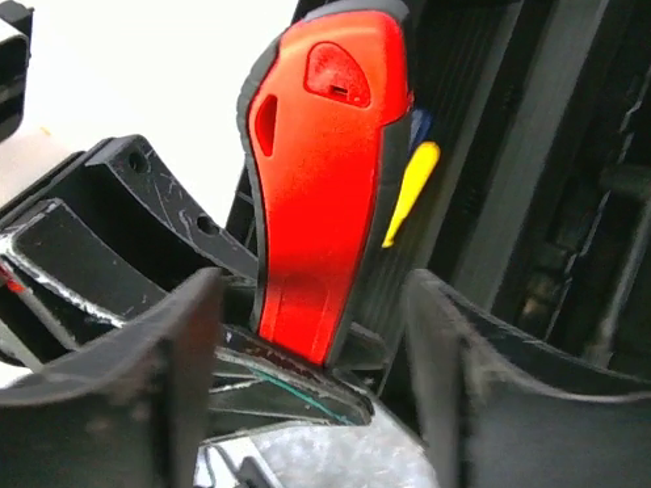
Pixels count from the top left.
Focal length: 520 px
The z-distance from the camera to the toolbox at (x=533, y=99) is 0.31 metres.
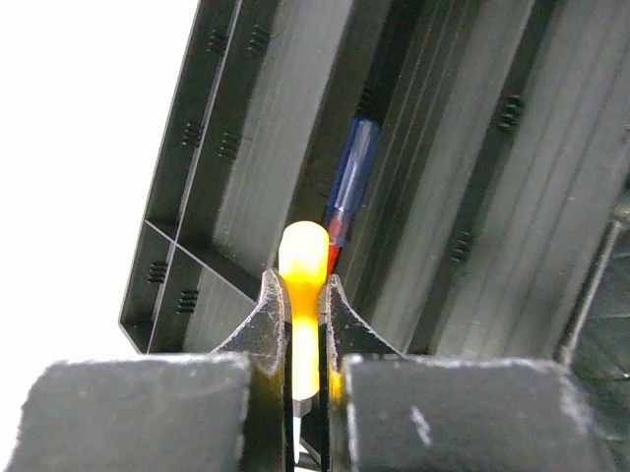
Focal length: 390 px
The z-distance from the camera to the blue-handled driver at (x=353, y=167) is 0.24 metres.
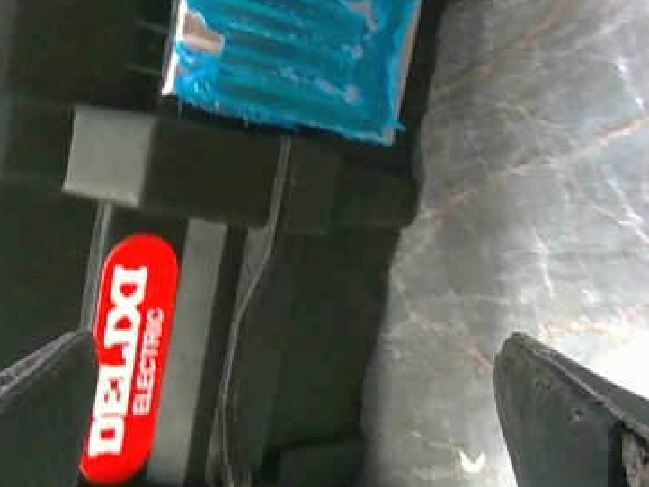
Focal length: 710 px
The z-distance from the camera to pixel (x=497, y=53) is 0.29 metres.
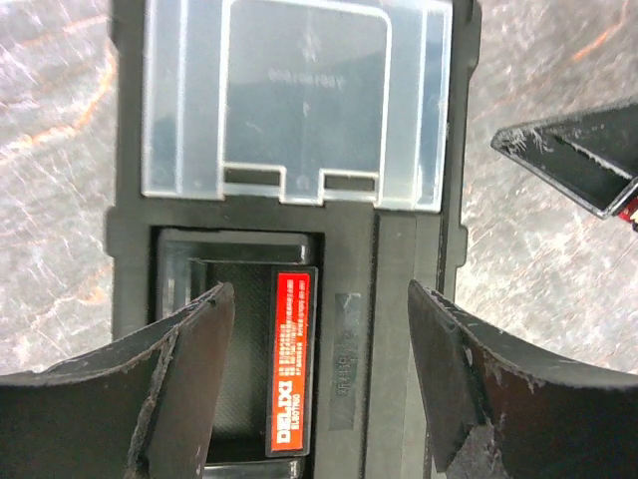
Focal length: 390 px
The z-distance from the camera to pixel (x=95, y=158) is 0.35 metres.
